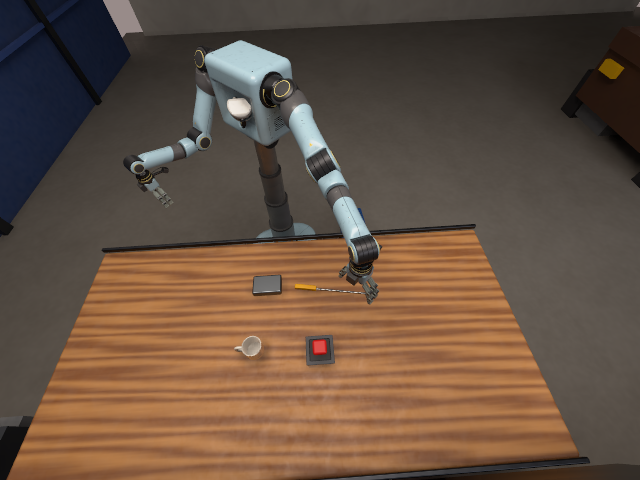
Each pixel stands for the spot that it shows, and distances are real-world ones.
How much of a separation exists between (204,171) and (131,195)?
74.6 cm

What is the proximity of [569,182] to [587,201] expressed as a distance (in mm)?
261

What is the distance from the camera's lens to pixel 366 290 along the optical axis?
2.824 ft

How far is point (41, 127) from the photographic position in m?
3.074

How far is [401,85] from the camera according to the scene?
400.2cm

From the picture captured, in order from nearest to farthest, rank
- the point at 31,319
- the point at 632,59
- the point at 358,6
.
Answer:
the point at 31,319 → the point at 632,59 → the point at 358,6

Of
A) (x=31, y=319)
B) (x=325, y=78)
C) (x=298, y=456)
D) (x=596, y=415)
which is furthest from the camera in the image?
(x=325, y=78)

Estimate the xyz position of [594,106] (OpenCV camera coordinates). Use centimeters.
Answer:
(298.5, -145.2, 308.9)

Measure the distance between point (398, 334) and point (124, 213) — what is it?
2.779m

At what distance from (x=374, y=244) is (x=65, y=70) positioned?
467.7 centimetres

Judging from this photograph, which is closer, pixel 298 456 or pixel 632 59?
pixel 298 456

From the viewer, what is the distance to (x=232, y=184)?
2931 mm

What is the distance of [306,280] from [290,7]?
5.688m

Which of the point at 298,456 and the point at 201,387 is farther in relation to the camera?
the point at 201,387

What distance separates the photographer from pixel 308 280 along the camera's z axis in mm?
1323

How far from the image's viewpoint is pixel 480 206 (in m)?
2.687

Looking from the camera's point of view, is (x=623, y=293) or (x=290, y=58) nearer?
(x=623, y=293)

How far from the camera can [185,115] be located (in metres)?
3.685

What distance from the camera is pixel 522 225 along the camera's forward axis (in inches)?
100.32

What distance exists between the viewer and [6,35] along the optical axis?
9.092ft

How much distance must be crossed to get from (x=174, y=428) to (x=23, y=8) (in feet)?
14.649

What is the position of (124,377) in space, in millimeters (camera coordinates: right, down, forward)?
(-757, 533, 1101)

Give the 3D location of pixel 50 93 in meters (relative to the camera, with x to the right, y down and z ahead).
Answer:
(-3.044, -1.655, 3.209)
